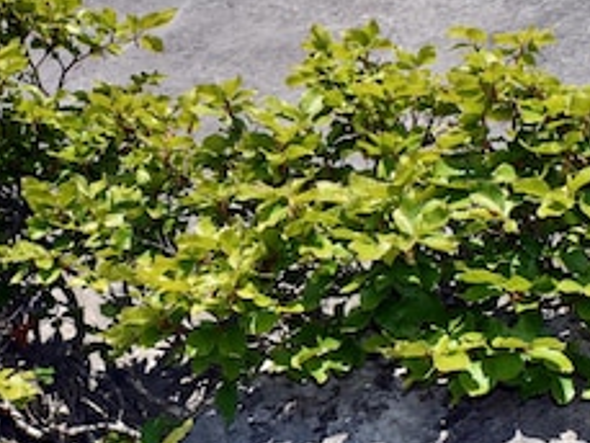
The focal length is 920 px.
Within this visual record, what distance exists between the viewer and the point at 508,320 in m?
2.99

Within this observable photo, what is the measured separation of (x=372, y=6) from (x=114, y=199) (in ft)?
13.6

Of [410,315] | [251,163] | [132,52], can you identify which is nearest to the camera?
[410,315]

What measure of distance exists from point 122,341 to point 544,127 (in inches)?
61.9

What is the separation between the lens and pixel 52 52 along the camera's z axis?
4.31m

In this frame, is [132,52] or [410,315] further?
[132,52]

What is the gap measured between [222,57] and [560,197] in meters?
4.50

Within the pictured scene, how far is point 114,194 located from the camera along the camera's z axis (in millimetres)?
3688

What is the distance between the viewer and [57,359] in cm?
424

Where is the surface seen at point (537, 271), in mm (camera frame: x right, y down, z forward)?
(719, 163, 2978)

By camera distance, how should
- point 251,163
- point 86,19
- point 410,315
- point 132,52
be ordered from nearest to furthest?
point 410,315 → point 251,163 → point 86,19 → point 132,52

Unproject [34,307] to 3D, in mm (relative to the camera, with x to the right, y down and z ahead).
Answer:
(-1214, 395, 4181)

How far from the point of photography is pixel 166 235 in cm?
385

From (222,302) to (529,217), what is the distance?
1.00 meters

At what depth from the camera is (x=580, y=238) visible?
121 inches

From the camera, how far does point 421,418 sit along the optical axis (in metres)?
3.12

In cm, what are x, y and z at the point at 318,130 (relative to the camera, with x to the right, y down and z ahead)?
(8, -37, 392)

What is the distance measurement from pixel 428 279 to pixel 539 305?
1.33 feet

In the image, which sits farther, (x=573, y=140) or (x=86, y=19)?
(x=86, y=19)

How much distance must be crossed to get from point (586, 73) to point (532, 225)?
3263 mm

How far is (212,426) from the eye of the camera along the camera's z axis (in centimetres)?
348

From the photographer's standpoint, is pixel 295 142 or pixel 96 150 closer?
pixel 295 142

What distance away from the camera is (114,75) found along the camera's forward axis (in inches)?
281
